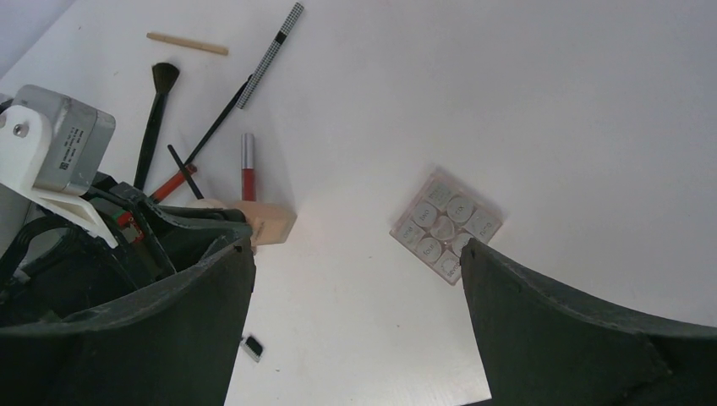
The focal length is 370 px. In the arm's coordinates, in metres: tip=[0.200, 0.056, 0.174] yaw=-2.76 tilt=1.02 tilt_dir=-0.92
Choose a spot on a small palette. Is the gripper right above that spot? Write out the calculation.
Small palette: pixel (446, 219)
Going straight down, the gripper lands at: (438, 236)
Error right in the image ≈ 0.007 m
Error up in the image ≈ 0.013 m
Image right, in the arm's axes = (cos(yaw), sin(yaw)) = (cos(-2.76), sin(-2.76)) = (-0.928, -0.372)
Image up, in the arm's axes = (-sin(yaw), cos(yaw)) = (0.372, -0.928)
Move = error right × image right + error up × image up = 0.007 × (-0.928, -0.372) + 0.013 × (0.372, -0.928) = (-0.002, -0.015) m
New position = tip + move = (0.200, 0.056) + (-0.002, -0.015) = (0.198, 0.041) m
Length of the move = √((-0.002)² + (-0.015)²) = 0.015 m
Lined up (within 0.02 m)? 0.015 < 0.02, so yes
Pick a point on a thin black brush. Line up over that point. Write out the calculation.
Thin black brush: pixel (165, 72)
Going straight down, the gripper lands at: (438, 236)
Error right in the image ≈ -0.343 m
Error up in the image ≈ 0.202 m
Image right, in the arm's axes = (cos(yaw), sin(yaw)) = (cos(-2.76), sin(-2.76)) = (-0.928, -0.372)
Image up, in the arm's axes = (-sin(yaw), cos(yaw)) = (0.372, -0.928)
Move = error right × image right + error up × image up = -0.343 × (-0.928, -0.372) + 0.202 × (0.372, -0.928) = (0.393, -0.060) m
New position = tip + move = (0.200, 0.056) + (0.393, -0.060) = (0.593, -0.004) m
Length of the move = √(0.393² + (-0.060)²) = 0.398 m
Lined up already (within 0.02 m)? 0.398 ≥ 0.02, so no
